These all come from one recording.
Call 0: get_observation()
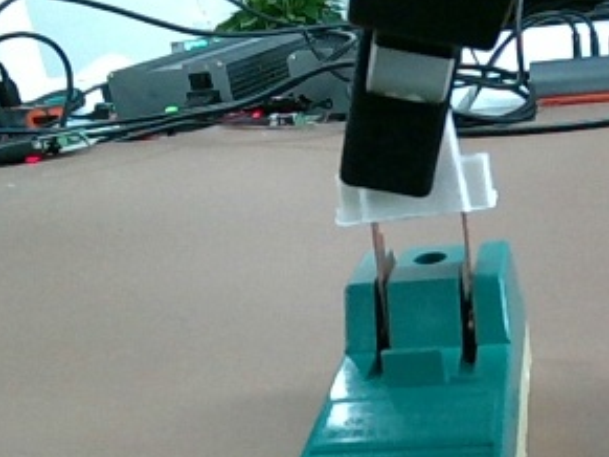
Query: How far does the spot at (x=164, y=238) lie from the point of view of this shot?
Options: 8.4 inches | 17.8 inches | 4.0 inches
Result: 17.8 inches
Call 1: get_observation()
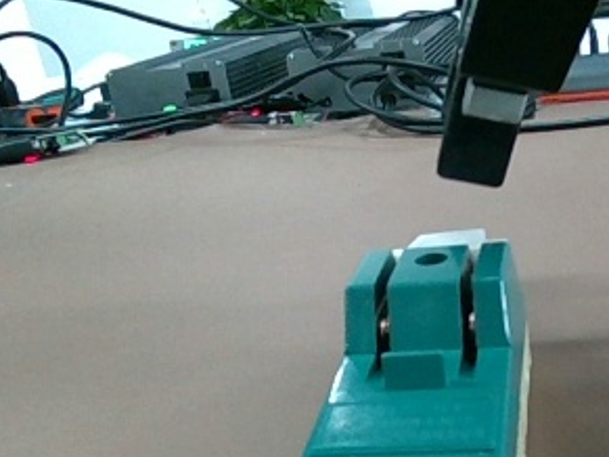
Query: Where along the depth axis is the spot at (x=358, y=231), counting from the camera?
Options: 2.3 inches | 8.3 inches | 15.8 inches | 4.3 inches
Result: 15.8 inches
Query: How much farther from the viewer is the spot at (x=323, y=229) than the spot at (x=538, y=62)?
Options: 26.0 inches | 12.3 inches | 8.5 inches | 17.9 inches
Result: 8.5 inches
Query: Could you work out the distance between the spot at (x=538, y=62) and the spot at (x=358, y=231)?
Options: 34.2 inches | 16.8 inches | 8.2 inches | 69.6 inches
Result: 8.2 inches
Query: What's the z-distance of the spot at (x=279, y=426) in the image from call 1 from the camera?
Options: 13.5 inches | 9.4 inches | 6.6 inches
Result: 9.4 inches
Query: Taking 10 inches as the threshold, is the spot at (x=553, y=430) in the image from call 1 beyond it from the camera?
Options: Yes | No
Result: No
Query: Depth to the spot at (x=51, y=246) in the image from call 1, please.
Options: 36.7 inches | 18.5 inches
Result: 18.5 inches
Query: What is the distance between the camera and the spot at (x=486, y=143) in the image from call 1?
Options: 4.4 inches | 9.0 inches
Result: 9.0 inches
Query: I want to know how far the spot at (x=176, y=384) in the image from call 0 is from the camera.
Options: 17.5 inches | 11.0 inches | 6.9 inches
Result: 11.0 inches
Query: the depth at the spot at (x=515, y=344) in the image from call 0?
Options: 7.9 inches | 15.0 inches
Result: 7.9 inches
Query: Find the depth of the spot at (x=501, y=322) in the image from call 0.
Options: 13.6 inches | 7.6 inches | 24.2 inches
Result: 7.6 inches
